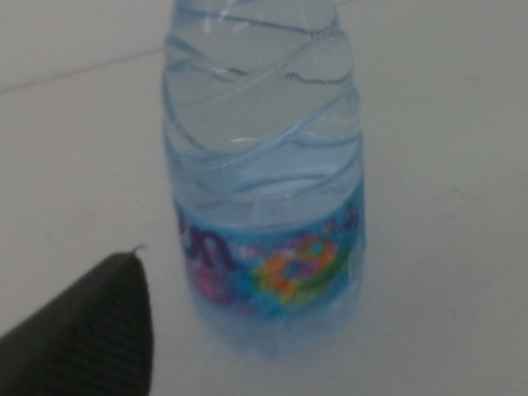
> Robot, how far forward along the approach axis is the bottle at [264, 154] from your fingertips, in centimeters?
Approx. 9.2 cm.
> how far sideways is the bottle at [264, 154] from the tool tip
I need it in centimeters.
Close to 2.7 cm left.
